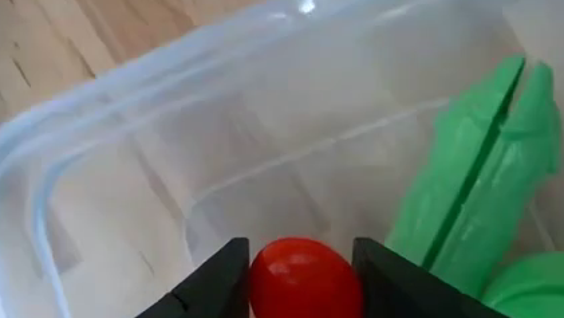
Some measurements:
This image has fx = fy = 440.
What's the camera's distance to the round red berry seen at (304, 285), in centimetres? 8.7
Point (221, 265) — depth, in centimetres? 8.6
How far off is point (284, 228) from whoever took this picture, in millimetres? 155
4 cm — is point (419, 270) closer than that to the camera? No
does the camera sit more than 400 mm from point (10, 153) No
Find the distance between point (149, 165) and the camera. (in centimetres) 16.4
